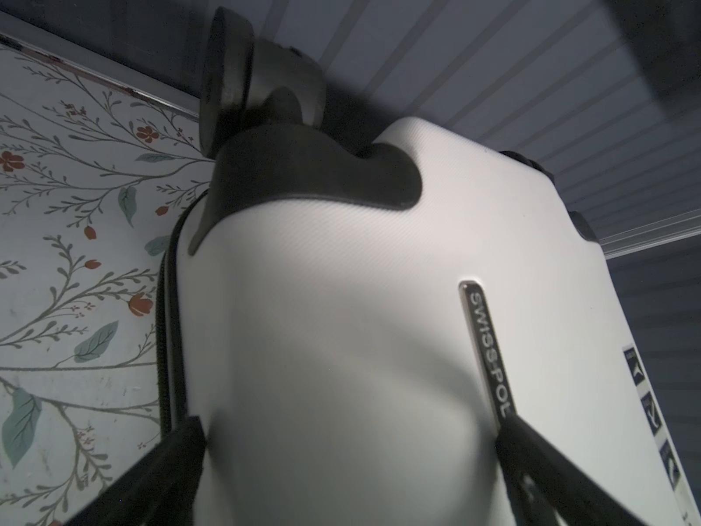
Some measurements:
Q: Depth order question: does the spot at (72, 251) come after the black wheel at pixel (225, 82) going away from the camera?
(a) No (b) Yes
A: b
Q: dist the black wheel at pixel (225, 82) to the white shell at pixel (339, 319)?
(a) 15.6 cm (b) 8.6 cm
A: b
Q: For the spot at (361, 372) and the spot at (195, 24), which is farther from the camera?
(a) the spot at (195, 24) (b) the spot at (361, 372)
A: a
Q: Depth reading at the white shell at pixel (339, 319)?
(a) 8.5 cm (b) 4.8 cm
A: a
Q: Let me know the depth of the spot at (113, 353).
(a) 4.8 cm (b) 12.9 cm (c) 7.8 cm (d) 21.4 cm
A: d
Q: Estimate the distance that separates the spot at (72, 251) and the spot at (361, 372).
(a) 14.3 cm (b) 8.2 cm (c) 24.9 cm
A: c
